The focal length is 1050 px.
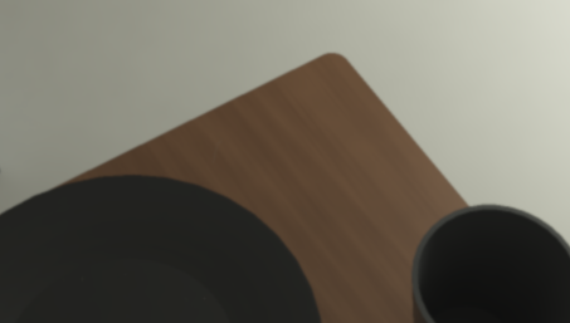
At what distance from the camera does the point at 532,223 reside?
0.553 meters

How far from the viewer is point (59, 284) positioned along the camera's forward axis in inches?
24.85

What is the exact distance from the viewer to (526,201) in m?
0.672

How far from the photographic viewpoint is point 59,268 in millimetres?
635

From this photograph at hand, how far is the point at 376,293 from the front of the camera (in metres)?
0.636

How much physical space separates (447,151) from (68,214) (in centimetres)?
24.5

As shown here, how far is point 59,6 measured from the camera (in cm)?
75.0

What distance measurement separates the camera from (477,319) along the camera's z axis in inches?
24.53

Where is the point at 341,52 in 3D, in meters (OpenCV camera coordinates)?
(0.040, -0.077, 0.734)

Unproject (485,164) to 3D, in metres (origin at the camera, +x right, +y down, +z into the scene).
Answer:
(0.132, 0.002, 0.687)

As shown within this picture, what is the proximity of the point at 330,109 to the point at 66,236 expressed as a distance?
19.2 cm

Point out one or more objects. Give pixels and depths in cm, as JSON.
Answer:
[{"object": "cup", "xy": [491, 301], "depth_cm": 61.7}]

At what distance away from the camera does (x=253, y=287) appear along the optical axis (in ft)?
2.048

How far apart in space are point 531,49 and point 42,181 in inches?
13.69
